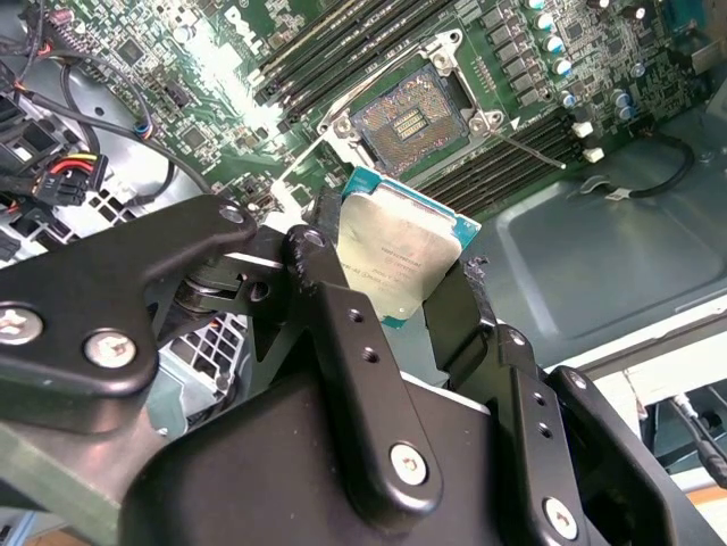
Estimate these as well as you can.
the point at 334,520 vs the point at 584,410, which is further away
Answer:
The point at 584,410
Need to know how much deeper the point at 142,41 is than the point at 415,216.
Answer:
4.6 inches
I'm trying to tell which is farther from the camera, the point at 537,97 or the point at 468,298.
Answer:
The point at 537,97
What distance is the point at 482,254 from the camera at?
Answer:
12.0 inches
